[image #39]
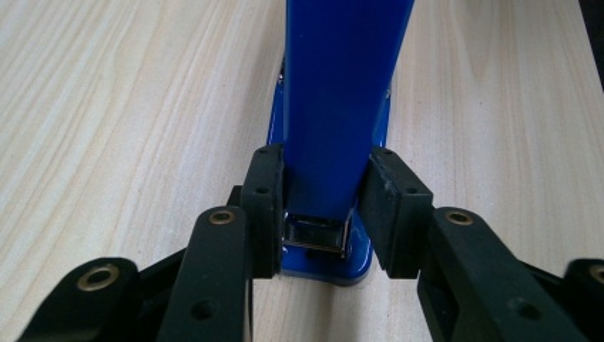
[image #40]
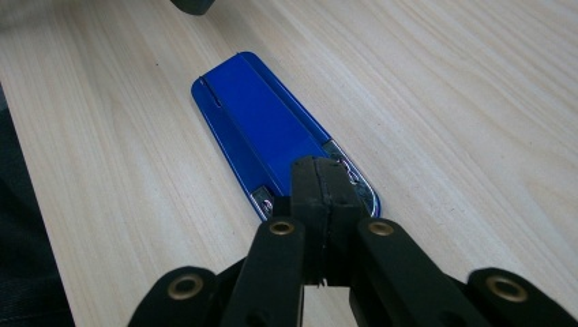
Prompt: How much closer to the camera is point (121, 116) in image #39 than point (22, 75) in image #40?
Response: 0.059m

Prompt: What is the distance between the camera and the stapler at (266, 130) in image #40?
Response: 0.165m

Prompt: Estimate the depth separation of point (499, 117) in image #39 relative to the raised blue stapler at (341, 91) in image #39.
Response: 0.091m

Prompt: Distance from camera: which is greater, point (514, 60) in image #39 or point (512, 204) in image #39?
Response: point (514, 60) in image #39

